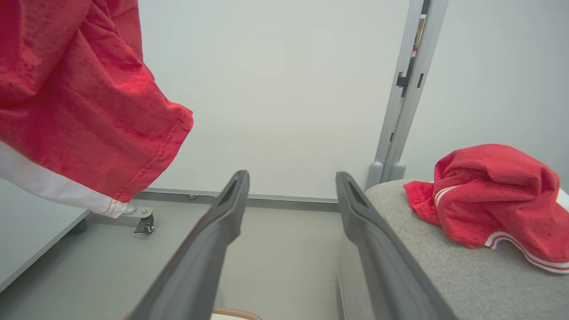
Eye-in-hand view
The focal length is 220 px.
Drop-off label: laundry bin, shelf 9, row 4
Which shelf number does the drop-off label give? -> The label gives shelf 9.
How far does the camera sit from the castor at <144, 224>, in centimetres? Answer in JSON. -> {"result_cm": 75.1}
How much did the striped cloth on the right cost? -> I can't tell its price from the photo.
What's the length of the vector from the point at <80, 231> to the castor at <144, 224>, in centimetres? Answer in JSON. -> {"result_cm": 25.3}
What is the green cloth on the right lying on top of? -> The cloth is red, and it's on a grey surface.
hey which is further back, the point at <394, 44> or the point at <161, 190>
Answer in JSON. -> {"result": "point at <161, 190>"}
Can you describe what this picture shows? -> Two dark gripper fingers reach into view between a hanging red and white cloth on the left and a crumpled red cloth with white stripes on a grey surface to the right, with pale panels behind.
